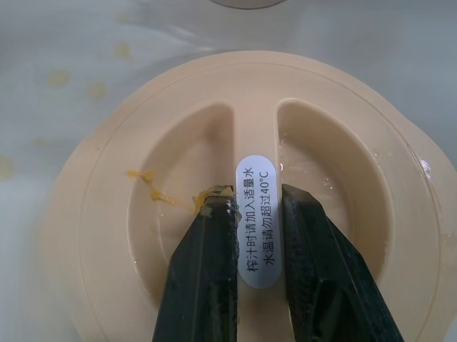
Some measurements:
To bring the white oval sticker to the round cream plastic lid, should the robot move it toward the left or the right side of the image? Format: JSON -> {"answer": "right"}
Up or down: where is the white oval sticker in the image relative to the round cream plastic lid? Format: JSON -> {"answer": "down"}
